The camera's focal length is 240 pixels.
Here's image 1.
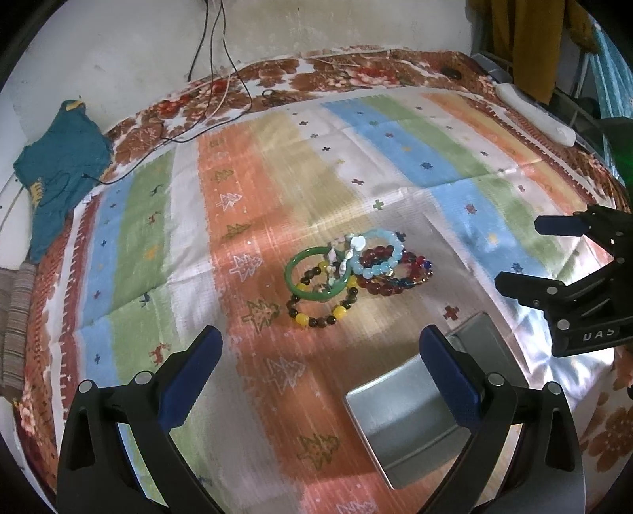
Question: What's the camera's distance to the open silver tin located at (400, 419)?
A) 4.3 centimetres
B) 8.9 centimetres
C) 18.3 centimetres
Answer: C) 18.3 centimetres

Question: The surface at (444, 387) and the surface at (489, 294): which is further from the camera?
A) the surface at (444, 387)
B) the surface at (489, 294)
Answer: B) the surface at (489, 294)

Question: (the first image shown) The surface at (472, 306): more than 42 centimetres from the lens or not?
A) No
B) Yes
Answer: A) No

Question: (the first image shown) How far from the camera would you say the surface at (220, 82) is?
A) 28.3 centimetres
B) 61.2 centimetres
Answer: B) 61.2 centimetres

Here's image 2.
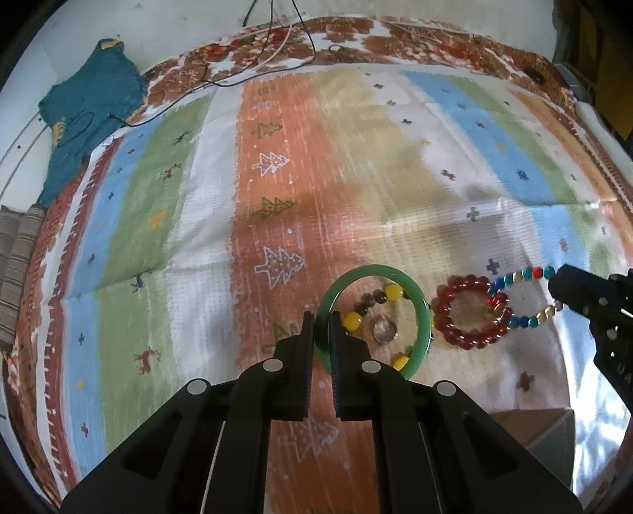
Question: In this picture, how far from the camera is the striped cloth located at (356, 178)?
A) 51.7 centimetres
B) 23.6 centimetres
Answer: B) 23.6 centimetres

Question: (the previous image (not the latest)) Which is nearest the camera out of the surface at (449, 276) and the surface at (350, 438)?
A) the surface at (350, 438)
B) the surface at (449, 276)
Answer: A) the surface at (350, 438)

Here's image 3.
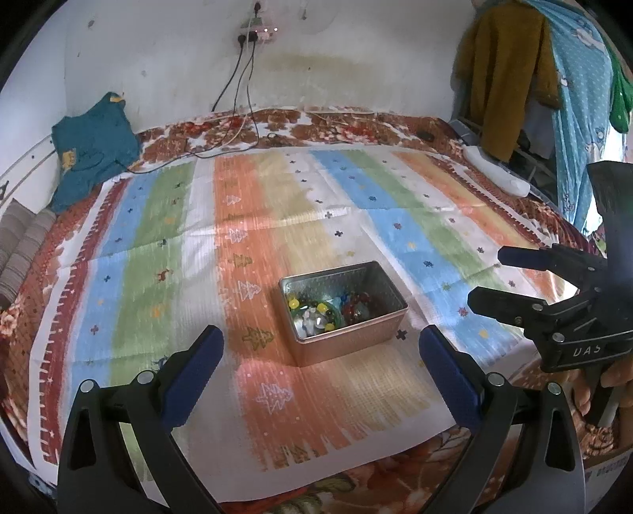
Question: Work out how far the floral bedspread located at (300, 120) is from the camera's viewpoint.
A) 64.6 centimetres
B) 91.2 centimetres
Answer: B) 91.2 centimetres

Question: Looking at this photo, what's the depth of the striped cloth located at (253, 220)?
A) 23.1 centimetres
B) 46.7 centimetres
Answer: B) 46.7 centimetres

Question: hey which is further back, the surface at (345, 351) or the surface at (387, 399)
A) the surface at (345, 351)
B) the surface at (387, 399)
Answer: A) the surface at (345, 351)

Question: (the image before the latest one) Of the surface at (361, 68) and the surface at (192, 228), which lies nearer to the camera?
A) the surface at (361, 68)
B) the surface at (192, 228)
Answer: B) the surface at (192, 228)

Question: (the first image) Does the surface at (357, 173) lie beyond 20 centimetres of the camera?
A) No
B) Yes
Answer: B) Yes

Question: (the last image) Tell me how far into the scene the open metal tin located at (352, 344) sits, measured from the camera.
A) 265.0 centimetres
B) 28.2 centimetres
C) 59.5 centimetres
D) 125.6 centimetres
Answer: B) 28.2 centimetres

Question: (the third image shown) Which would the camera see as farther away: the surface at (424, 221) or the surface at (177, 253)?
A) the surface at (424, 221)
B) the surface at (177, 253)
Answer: A) the surface at (424, 221)

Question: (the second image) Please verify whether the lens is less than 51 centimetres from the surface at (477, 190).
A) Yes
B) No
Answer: A) Yes

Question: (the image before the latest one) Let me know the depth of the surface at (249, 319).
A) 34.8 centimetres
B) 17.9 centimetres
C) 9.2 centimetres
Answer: B) 17.9 centimetres

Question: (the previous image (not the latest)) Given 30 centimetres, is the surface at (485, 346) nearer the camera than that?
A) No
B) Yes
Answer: B) Yes

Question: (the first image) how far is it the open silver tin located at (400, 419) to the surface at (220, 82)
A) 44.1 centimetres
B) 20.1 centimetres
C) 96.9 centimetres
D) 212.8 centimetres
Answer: C) 96.9 centimetres

